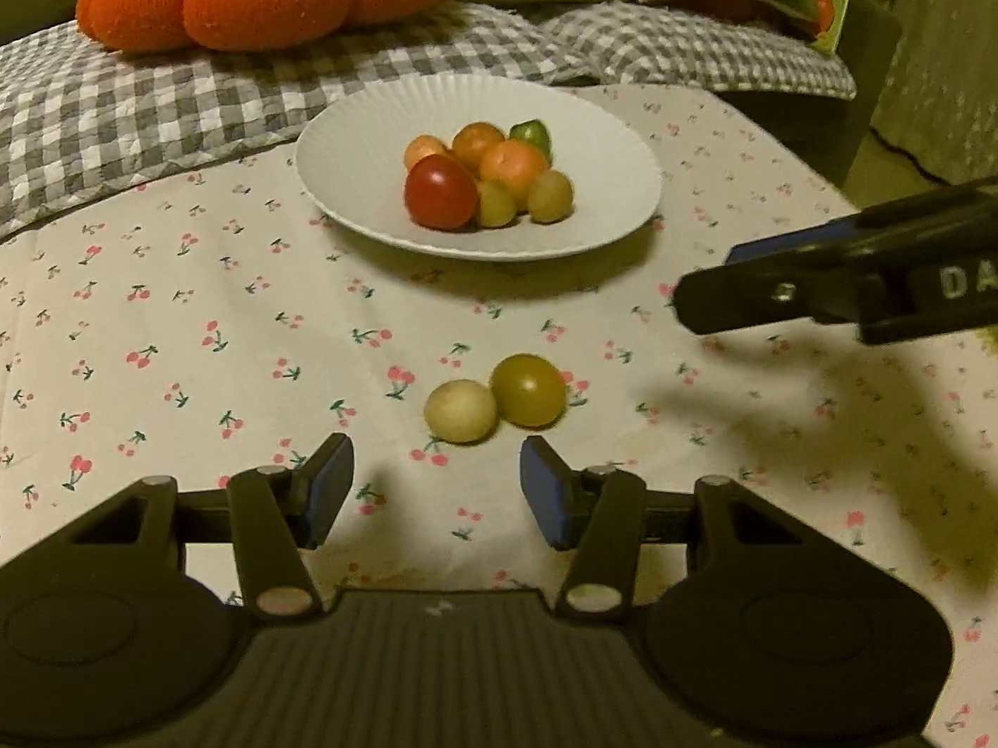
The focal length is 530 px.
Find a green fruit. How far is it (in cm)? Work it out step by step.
Pixel: (529, 388)
Edge pixels: (515, 355), (543, 426)
Apparent size = sqrt((543 - 515)**2 + (426 - 355)**2) = 76 px
Real size ~ 3.1 cm
Depth = focal length * real size / apparent size = 530 * 3.1 / 76 = 21.6 cm
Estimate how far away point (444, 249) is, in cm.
22.2
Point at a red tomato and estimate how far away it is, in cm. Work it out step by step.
Pixel: (439, 193)
Edge pixels: (441, 154), (441, 229)
Apparent size = 229 - 154 = 75 px
Real size ~ 3.8 cm
Depth = focal length * real size / apparent size = 530 * 3.8 / 75 = 26.9 cm
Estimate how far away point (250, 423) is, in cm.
20.6
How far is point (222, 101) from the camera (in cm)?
33.3
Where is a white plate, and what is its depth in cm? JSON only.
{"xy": [349, 152], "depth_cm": 30.9}
